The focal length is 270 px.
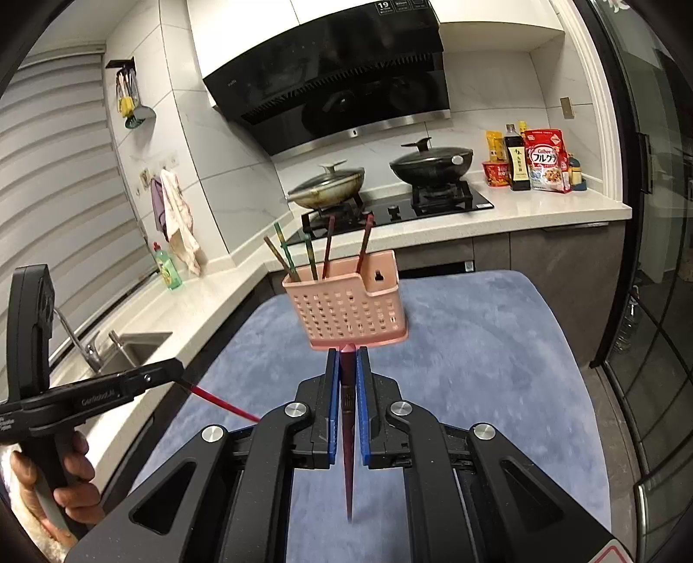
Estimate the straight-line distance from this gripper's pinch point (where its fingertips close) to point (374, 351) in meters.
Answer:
0.33

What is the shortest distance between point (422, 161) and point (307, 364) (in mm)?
709

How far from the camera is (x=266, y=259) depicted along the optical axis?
0.90 m

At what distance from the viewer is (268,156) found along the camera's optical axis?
48.07 inches

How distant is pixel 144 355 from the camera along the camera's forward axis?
68.1cm

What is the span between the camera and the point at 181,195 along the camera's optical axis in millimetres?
818

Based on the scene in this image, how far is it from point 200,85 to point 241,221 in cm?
64.5

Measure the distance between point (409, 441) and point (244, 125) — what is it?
1.33 m

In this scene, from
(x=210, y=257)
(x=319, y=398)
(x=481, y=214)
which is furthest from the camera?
(x=210, y=257)

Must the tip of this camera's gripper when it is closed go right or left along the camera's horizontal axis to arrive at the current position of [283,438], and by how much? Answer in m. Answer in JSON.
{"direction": "left", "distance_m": 0.019}

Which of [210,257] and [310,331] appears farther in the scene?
[210,257]

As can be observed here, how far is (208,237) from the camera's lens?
35.12 inches

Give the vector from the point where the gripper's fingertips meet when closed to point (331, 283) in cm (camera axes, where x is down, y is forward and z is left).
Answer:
(-4.8, 28.1, 2.7)

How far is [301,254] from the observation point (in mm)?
844

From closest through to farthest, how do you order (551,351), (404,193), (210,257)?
(551,351)
(210,257)
(404,193)

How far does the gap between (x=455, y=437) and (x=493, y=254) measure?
0.77 meters

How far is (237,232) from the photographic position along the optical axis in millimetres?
972

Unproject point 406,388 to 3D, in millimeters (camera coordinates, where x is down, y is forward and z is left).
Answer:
(140, 364, -84)

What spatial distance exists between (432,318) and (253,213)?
913 millimetres

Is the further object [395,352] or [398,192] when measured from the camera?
[398,192]

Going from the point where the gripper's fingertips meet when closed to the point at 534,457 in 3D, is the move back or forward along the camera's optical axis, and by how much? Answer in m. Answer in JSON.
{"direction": "forward", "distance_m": 0.075}

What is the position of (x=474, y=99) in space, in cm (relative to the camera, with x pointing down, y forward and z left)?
(-87.9, 89.6, -57.6)

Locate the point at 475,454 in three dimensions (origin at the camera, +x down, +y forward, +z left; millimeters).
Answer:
(47, 60, -36)

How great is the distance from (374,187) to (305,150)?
387 millimetres

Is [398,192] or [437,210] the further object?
[398,192]

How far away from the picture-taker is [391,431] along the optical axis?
7.4cm

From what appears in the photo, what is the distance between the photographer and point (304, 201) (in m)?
0.96
